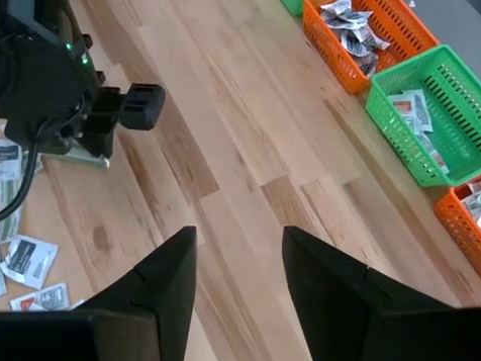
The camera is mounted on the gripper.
closest to fingertips? the green basket near column 477, row 138 / the white packet near column 26, row 264
white packet
